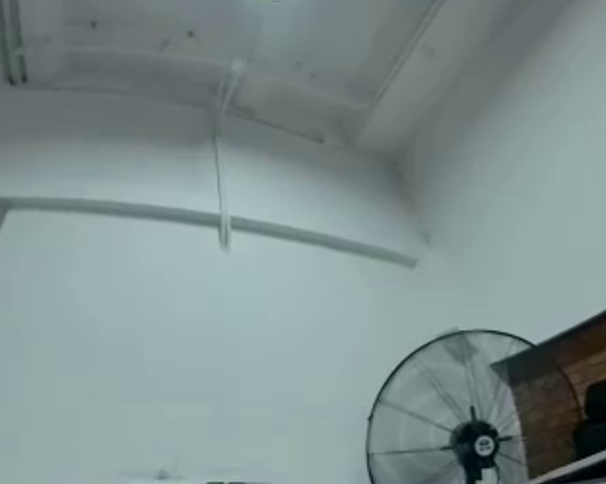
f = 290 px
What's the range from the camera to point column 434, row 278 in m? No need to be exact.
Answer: 1.9
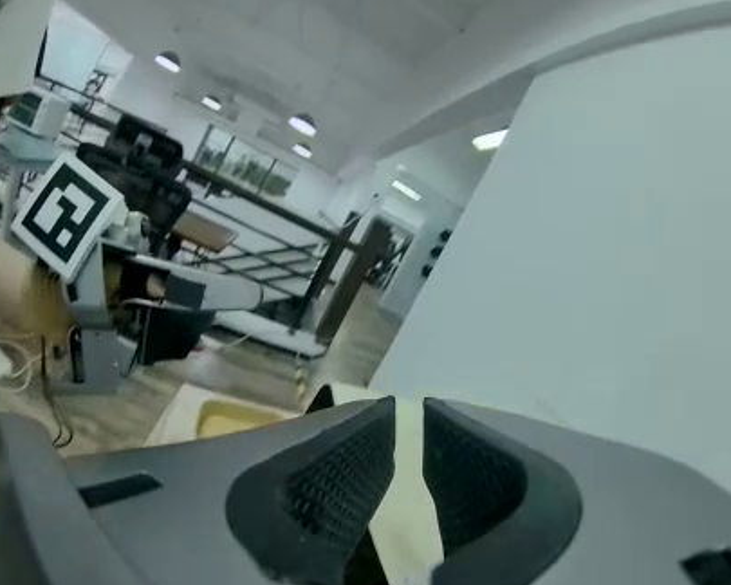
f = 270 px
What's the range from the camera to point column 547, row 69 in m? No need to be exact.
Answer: 0.8
